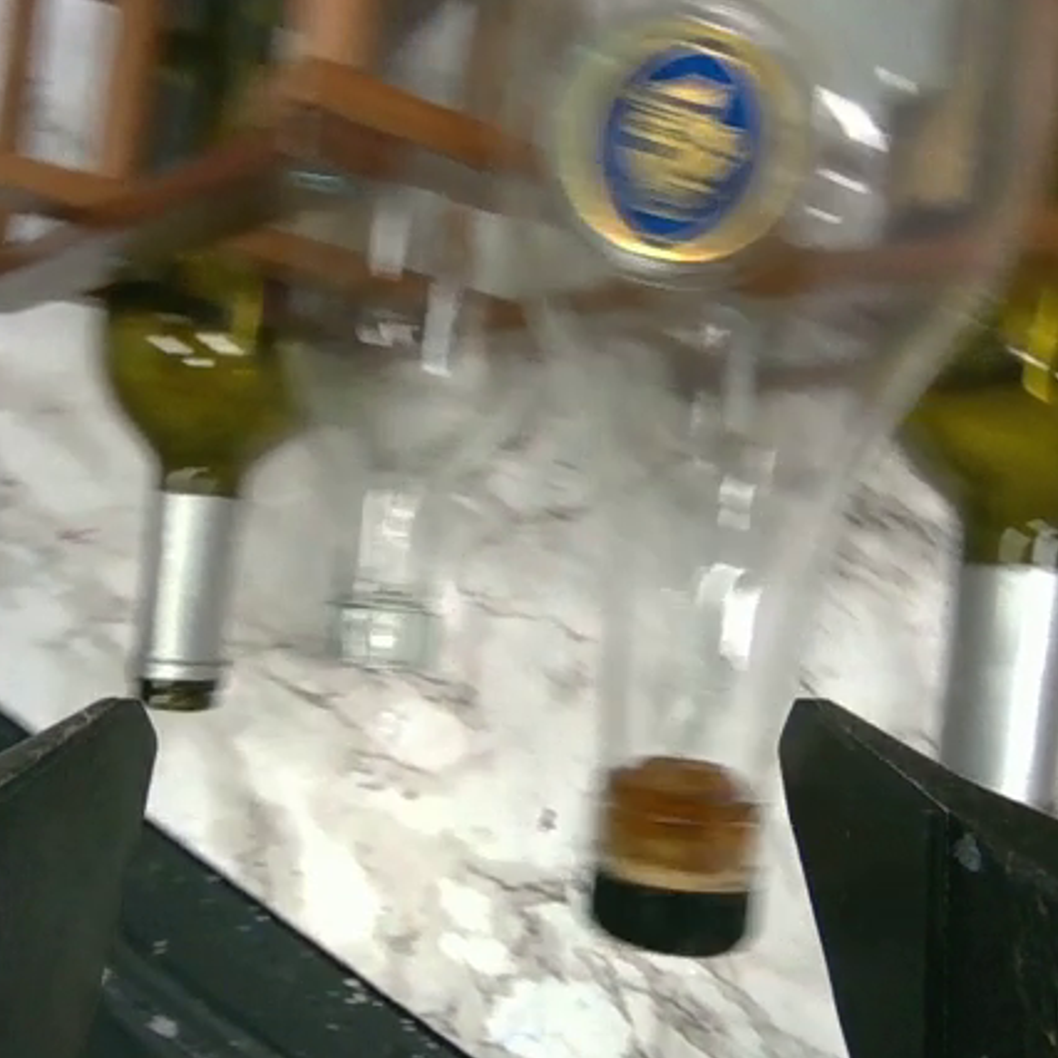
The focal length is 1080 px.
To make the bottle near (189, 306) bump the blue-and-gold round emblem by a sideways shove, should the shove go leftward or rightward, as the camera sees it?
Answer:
rightward
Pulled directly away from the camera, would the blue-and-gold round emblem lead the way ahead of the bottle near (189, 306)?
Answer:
no
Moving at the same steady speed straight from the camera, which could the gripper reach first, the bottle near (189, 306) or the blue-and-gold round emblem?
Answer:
the blue-and-gold round emblem
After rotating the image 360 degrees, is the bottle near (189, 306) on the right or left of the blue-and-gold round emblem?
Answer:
left
